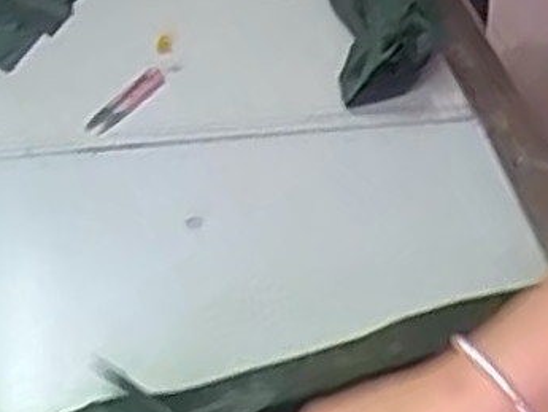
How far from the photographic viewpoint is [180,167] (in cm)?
76.2

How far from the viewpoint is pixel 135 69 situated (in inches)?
41.67

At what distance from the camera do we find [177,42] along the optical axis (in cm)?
88.9

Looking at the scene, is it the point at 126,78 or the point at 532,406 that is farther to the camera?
the point at 126,78

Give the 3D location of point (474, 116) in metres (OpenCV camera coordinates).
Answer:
(0.166, -0.074, 0.807)

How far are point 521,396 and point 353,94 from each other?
478 millimetres

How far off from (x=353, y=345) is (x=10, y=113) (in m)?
0.47

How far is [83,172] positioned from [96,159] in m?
0.02

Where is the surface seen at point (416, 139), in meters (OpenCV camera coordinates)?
(0.117, -0.055, 0.797)

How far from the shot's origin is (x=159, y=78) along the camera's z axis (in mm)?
866

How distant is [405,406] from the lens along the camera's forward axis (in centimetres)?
37.7

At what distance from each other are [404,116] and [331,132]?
0.215 ft

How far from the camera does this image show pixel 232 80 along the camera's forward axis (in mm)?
928

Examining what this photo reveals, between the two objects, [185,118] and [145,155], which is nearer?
[145,155]

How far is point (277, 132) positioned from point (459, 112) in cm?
15.7

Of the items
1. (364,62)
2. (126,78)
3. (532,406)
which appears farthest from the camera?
(126,78)

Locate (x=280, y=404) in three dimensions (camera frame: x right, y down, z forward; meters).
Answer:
(0.003, 0.109, 0.518)

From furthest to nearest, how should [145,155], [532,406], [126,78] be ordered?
1. [126,78]
2. [145,155]
3. [532,406]

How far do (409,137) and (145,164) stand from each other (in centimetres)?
22.0

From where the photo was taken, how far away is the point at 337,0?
96.3 cm

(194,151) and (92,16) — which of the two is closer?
(194,151)

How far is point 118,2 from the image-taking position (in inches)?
39.88

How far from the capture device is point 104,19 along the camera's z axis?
99.2cm
